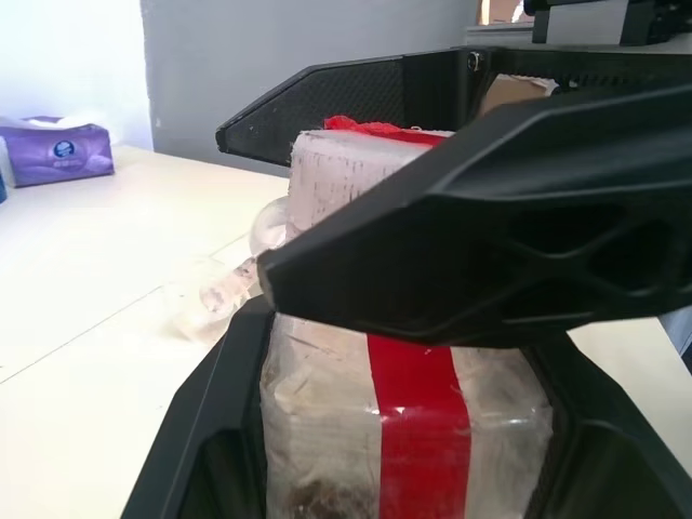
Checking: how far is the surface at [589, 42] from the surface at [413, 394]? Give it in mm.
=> 78 millimeters.
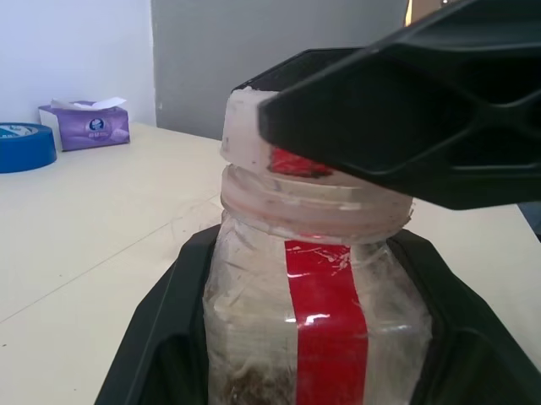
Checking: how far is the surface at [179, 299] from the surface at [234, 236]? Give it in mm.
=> 16 millimeters.
